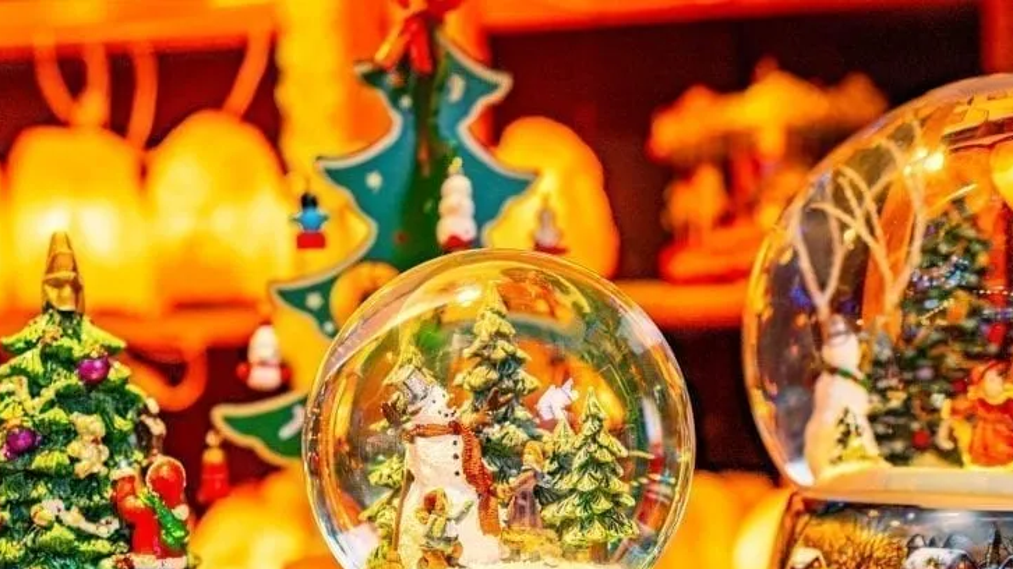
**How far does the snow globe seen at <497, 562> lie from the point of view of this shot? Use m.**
Measured from the camera, the snow globe seen at <497, 562> is 0.482 m away.

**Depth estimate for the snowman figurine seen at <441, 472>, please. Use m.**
The depth of the snowman figurine seen at <441, 472> is 0.479 m.

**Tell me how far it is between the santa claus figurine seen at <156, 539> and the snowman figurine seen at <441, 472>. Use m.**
From the santa claus figurine seen at <156, 539> to the snowman figurine seen at <441, 472> it is 0.075 m.

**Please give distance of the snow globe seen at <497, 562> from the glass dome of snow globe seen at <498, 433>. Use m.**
A straight line from the snow globe seen at <497, 562> to the glass dome of snow globe seen at <498, 433> would be 0.031 m long.

